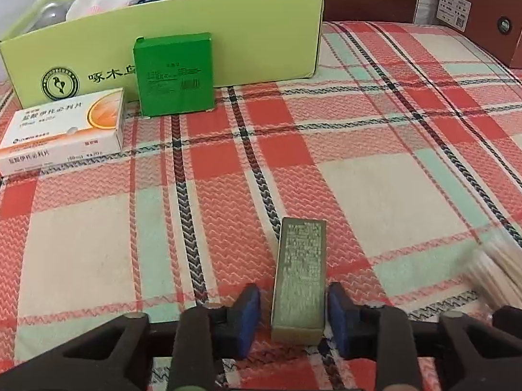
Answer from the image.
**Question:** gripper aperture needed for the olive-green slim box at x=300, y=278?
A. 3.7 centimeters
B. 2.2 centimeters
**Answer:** B. 2.2 centimeters

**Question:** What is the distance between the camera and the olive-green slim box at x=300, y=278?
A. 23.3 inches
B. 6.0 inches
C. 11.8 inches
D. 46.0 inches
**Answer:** B. 6.0 inches

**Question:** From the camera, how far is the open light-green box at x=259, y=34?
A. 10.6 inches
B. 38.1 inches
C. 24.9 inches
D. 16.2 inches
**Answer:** A. 10.6 inches

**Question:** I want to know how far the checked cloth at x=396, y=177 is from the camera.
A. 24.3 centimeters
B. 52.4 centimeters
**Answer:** A. 24.3 centimeters

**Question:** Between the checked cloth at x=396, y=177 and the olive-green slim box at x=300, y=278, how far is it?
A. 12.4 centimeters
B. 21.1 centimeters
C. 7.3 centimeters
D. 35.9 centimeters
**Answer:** A. 12.4 centimeters

